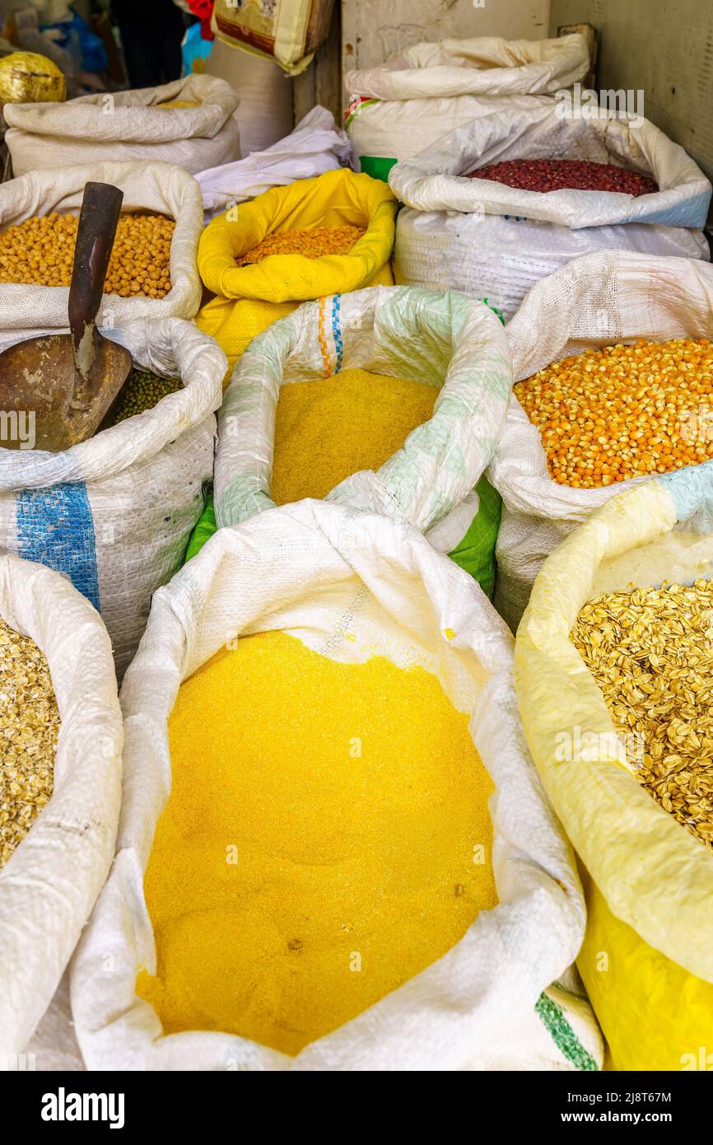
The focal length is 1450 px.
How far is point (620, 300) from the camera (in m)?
2.31
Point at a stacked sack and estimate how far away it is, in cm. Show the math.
Pixel: (452, 91)
Edge pixels: (347, 126), (587, 49)
Span in the image = √((587 - 347)² + (126 - 49)²) = 252 px
True span ≈ 48.7 cm
Depth = focal length × true span / span in the image = 1450 × 48.7 / 252 = 280.2 cm
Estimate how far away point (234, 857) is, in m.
1.61
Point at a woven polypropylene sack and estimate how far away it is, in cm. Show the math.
Pixel: (525, 830)
Edge pixels: (278, 510), (411, 1068)
Span in the image = √((411 - 278)² + (1068 - 510)²) = 574 px
True span ≈ 60.3 cm
Depth = focal length × true span / span in the image = 1450 × 60.3 / 574 = 152.3 cm
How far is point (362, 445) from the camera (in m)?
2.15
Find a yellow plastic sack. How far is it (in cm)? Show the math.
Pixel: (292, 272)
Edge pixels: (196, 320), (393, 193)
Span in the image = √((393 - 196)² + (320 - 193)²) = 234 px
True span ≈ 38.9 cm
Depth = focal length × true span / span in the image = 1450 × 38.9 / 234 = 241.0 cm
